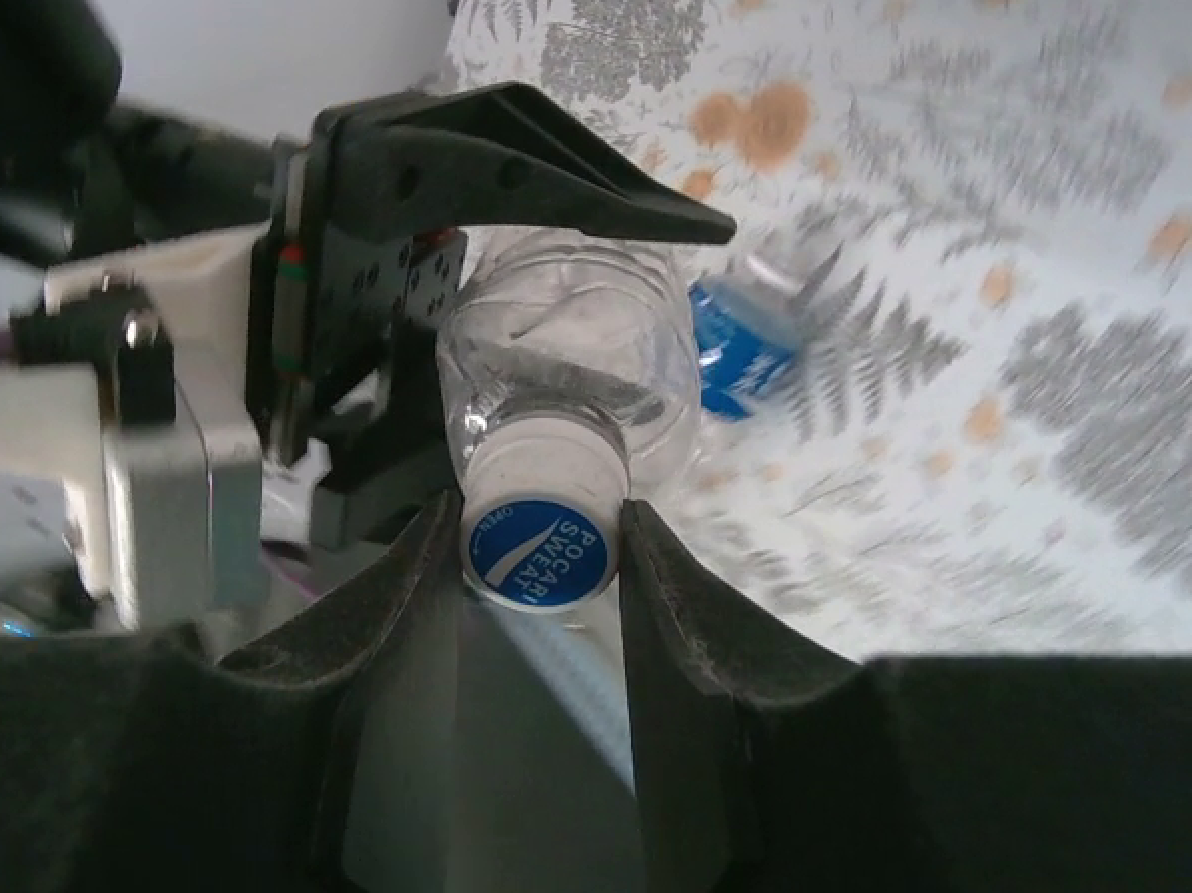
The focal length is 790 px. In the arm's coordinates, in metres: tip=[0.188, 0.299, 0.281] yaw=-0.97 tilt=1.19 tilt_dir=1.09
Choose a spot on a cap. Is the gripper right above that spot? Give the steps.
Cap: at (535, 547)
Going straight down, the gripper lands at: (1048, 494)
Gap right in the image: about 0.027 m (measured in the arm's xy plane; from this camera angle, the point appears left of the landing spot)
Gap up in the image: about -0.004 m
Image right, in the arm's axes = (cos(yaw), sin(yaw)) = (cos(-0.97), sin(-0.97)) = (0.565, -0.825)
Image up, in the arm's axes = (-sin(yaw), cos(yaw)) = (0.825, 0.565)
Move = gap right * image right + gap up * image up = 0.027 * (0.565, -0.825) + (-0.004) * (0.825, 0.565) = (0.012, -0.025) m
Goal = tip + move = (0.188, 0.299) + (0.012, -0.025) = (0.200, 0.274) m
Length of the move = sqrt(0.012^2 + (-0.025)^2) = 0.028 m
Lined up (within 0.02 m)? 0.028 >= 0.02, so no
